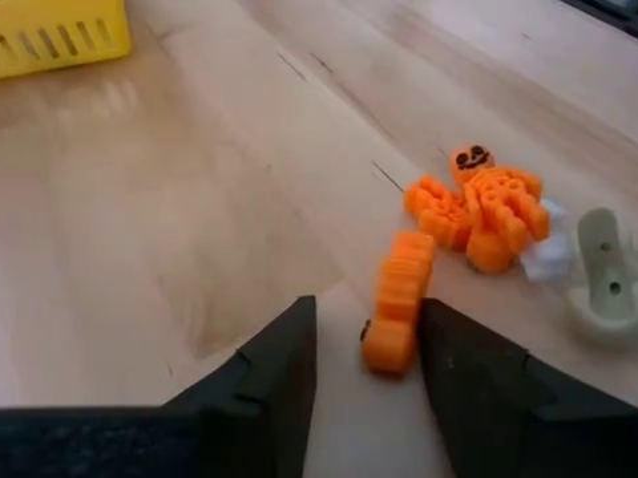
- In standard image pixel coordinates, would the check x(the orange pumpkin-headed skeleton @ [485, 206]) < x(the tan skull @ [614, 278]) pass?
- Yes
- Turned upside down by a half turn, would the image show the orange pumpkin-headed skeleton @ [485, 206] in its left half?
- Yes
